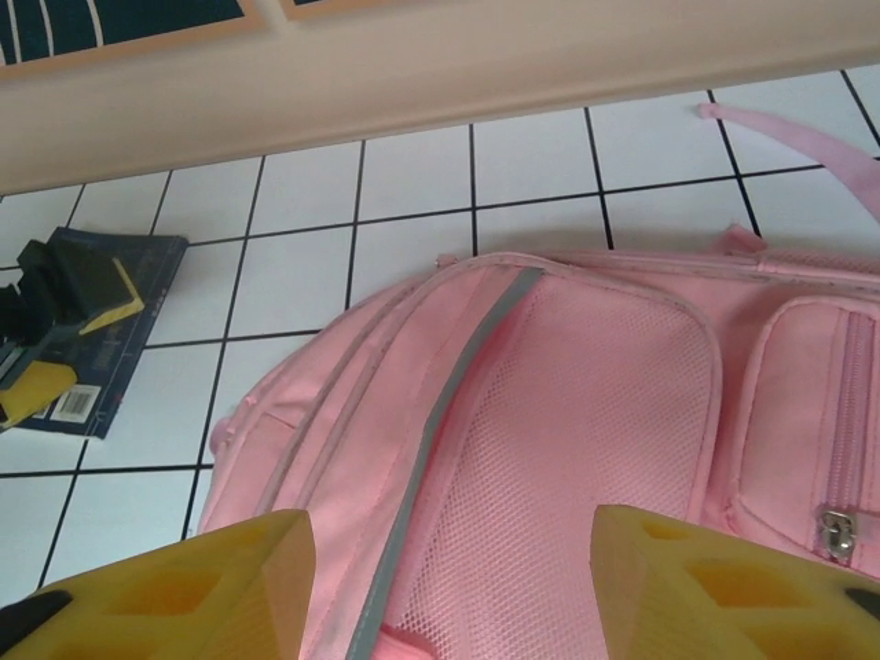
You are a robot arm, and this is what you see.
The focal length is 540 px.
<question>A gripper starting at the camera moves straight at a fixed speed. Which of the grey trim strip located at (365, 638) or the pink strap located at (857, 171) takes more time to reach?</question>
<answer>The pink strap.</answer>
<question>After the wrist spins the camera 180 degrees about its viewing axis, where does the pink strap located at (857, 171) appear, left or right?</question>
<answer>Left.</answer>
<question>If this photo were printed and then turned round through a half circle, which side would the pink strap located at (857, 171) be on, right or left?</question>
<answer>Left.</answer>
